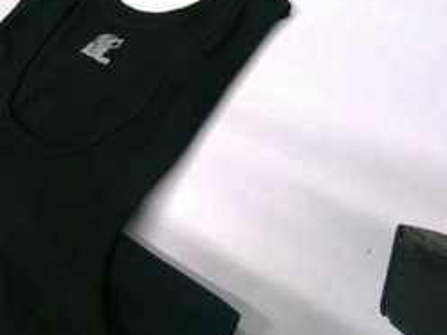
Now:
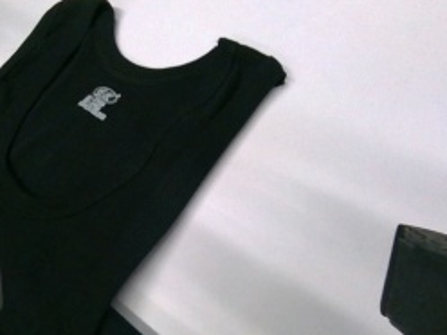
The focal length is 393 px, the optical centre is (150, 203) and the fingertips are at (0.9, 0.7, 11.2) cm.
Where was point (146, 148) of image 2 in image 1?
[152, 86]
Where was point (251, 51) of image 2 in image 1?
out of view
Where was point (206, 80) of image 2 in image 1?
[209, 18]
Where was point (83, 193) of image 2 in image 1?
[90, 131]
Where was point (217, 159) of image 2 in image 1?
[226, 87]
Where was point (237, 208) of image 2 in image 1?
[247, 134]
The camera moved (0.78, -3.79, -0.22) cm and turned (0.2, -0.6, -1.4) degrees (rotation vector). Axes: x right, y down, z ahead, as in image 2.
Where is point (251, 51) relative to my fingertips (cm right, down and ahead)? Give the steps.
Match in image 1: out of view, so can't triangulate
Depth by eye ≈ 25.3 cm
Right of the camera = (x − centre x) × depth ÷ focal length = (251 − 150) × 25.3 ÷ 393 = 6.5 cm
Down from the camera = (y − centre y) × depth ÷ focal length = (51 − 203) × 25.3 ÷ 393 = -9.8 cm
Offset = (right, down, depth) − fingertips = (6.5, -9.8, 25.3) − (0.9, 0.7, 11.2) = (5.6, -10.5, 14.1) cm
Between the fingers? no
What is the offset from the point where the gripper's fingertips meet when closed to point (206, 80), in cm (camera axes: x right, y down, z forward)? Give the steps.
Match in image 1: (209, 18)
Lens distortion: small
With the camera's turn undone = (209, 18) rotated by (-0.2, 0.6, 1.4) degrees = (218, 21)
Parallax in y = 21 − 80 = -59 px
Pixels from centre = 21 − 203 = -182 px
Depth = (focal length × move down − pixels from centre × move ahead) ÷ parallax = (393 × (-3.79) − (-182) × (-0.22)) ÷ (-59) = (-1489.47 − 40.04) ÷ (-59) = -1529.51 ÷ (-59) = 25.9 cm
Right of the camera = (x − centre x) × depth ÷ focal length = (206 − 150) × 25.9 ÷ 393 = 3.7 cm
Down from the camera = (y − centre y) × depth ÷ focal length = (80 − 203) × 25.9 ÷ 393 = -8.1 cm
Offset = (right, down, depth) − fingertips = (3.7, -8.1, 25.9) − (0.9, 0.7, 11.2) = (2.8, -8.8, 14.7) cm
Between the fingers? no
